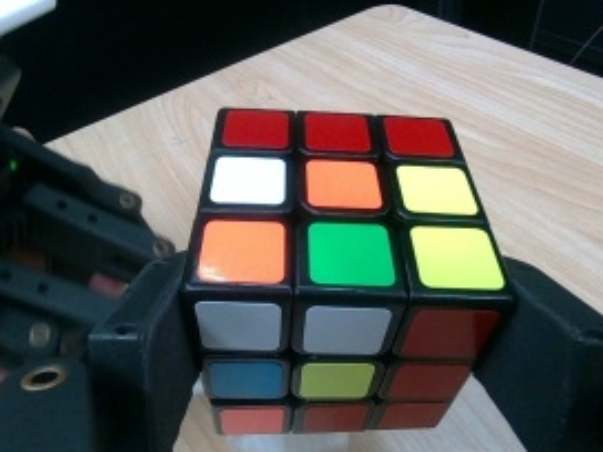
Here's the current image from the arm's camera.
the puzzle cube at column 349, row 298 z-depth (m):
0.07
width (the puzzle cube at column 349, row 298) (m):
0.05
